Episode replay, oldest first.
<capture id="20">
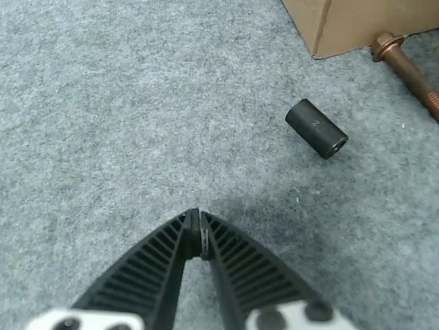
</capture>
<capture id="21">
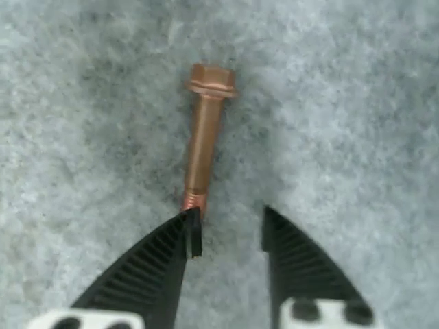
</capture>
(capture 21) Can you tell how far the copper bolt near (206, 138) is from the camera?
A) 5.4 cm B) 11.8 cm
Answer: B
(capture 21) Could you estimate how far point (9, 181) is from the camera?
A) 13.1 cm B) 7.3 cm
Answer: A
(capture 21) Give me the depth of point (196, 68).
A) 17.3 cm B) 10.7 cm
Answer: B
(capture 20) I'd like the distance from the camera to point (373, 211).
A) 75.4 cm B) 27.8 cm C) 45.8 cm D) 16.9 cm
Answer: D
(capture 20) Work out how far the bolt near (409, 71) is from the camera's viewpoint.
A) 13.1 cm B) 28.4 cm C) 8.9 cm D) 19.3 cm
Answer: D
